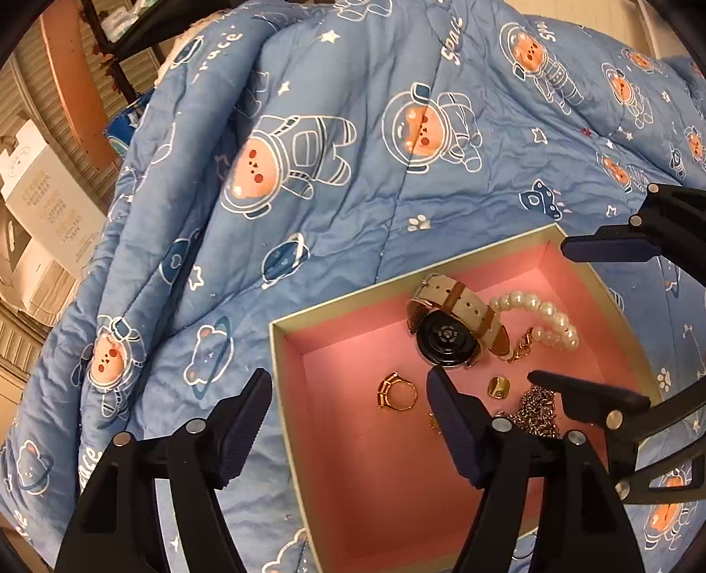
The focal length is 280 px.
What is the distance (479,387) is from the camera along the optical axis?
15.1 cm

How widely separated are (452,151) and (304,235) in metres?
0.153

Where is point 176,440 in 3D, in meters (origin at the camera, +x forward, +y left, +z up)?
(0.059, 0.051, -0.044)

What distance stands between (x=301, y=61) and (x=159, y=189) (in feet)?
0.483

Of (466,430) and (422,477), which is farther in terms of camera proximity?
(422,477)

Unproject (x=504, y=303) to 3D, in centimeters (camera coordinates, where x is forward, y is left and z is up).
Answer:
(16.5, -10.0, -1.0)

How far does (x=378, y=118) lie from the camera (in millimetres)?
197

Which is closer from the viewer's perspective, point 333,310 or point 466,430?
point 466,430

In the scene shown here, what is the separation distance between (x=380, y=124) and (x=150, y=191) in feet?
0.631

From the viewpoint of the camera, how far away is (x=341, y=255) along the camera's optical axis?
229 mm

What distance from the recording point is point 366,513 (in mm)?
121

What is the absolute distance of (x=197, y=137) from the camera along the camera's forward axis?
0.176 m

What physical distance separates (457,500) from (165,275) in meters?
0.257

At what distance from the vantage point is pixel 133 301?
0.552 ft

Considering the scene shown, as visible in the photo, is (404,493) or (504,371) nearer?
(404,493)

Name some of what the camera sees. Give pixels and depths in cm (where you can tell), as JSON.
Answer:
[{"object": "small gold band", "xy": [498, 386]}, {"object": "pink-lined box", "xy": [374, 481], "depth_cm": 13.2}, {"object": "blue quilt", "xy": [351, 150], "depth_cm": 20.3}, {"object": "gold ring", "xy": [388, 386]}, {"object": "pearl bracelet", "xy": [524, 303]}, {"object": "silver chain", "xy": [539, 409]}]

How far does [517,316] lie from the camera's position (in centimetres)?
16.9

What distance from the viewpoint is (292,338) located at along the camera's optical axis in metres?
0.171
